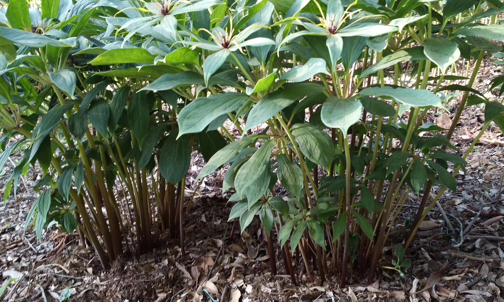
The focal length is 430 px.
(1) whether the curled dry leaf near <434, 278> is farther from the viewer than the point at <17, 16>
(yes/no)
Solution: Yes.
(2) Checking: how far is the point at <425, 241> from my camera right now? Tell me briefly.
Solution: I'd say 92.6 centimetres.
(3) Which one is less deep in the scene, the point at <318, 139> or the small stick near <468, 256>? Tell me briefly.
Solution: The point at <318, 139> sits closer.
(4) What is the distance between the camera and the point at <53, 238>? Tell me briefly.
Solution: It's roughly 111.3 centimetres from the lens.
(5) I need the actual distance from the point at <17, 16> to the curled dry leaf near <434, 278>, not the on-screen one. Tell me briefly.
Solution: 83.2 centimetres or so.
